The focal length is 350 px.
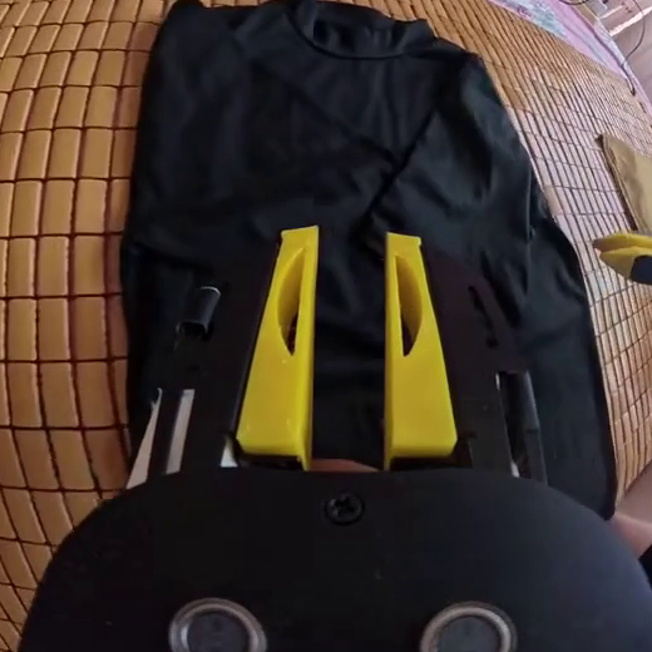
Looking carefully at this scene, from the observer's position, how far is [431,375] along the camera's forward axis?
0.077 m

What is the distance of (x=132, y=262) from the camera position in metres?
0.195

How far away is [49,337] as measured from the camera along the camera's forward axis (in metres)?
0.178

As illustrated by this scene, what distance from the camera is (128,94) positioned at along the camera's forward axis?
196mm

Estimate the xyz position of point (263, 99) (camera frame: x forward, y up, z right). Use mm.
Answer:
(229, 168, -51)

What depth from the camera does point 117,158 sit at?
0.194 metres

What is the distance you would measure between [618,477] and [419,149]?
1.486 ft

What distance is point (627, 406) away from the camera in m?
0.355

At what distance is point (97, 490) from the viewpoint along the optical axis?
181mm

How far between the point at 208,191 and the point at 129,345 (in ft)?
0.357

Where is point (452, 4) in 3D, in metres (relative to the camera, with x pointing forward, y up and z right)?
(0.334, 0.445, 0.177)

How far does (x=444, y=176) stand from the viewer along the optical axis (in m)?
0.283

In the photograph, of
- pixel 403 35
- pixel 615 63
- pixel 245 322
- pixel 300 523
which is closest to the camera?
pixel 300 523

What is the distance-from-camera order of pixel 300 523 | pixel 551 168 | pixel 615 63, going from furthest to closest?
pixel 615 63 → pixel 551 168 → pixel 300 523

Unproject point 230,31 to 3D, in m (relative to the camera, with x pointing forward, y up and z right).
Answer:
(0.210, 0.227, -0.085)

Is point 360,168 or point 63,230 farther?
point 360,168

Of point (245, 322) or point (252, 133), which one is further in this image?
point (252, 133)

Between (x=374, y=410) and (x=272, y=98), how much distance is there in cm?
24.3

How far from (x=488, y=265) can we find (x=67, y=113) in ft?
1.183

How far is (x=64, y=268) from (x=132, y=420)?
98mm

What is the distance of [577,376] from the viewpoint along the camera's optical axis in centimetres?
31.5

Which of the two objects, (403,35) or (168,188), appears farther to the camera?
(403,35)

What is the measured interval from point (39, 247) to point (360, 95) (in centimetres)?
27.6
